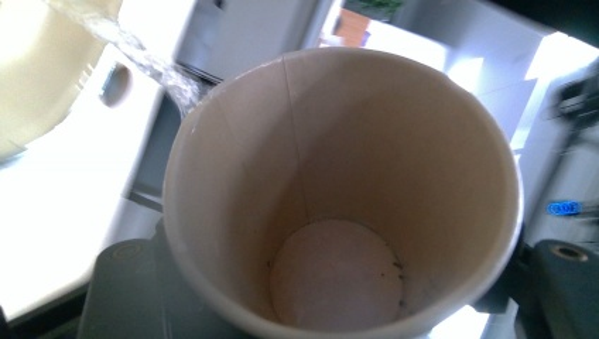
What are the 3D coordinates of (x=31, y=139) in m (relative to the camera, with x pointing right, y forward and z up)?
(-0.216, 0.246, 0.025)

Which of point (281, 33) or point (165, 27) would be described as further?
point (281, 33)

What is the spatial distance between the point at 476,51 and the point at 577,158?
3.844 feet

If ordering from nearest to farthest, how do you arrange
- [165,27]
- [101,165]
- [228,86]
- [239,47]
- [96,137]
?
[228,86] → [96,137] → [101,165] → [165,27] → [239,47]

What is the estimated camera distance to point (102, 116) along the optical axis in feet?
1.041

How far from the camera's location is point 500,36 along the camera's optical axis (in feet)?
8.580

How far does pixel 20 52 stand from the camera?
21.3cm

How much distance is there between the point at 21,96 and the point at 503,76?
320.7cm

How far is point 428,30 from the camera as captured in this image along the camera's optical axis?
2.632 m

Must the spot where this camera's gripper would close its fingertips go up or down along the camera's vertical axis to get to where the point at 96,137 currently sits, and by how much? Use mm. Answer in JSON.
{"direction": "up", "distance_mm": 42}

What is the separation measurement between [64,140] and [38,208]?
0.217 ft

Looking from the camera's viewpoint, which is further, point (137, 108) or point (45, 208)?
point (137, 108)

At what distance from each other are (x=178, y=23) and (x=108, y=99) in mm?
143

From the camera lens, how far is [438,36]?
2.640 metres

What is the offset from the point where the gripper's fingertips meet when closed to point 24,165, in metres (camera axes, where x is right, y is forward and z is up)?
(-0.233, 0.137, 0.012)

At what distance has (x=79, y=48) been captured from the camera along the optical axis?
259mm

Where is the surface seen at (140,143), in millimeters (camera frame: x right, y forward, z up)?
(-210, 406, 36)

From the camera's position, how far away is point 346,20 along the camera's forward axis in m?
2.238

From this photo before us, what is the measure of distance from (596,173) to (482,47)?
1341 millimetres

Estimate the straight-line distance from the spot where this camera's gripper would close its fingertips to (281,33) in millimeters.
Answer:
1607

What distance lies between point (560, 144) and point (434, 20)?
1.434m

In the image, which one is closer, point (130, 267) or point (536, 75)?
point (130, 267)

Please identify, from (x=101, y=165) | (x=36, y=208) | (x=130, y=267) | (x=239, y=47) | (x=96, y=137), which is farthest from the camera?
(x=239, y=47)

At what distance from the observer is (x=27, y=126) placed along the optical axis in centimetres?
23.9

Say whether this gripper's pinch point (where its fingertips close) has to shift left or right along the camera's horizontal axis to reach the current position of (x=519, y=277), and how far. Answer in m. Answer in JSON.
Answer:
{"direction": "right", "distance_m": 0.042}

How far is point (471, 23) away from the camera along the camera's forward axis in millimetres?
2626

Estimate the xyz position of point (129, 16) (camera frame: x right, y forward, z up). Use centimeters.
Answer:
(-16.8, 30.2, 15.3)
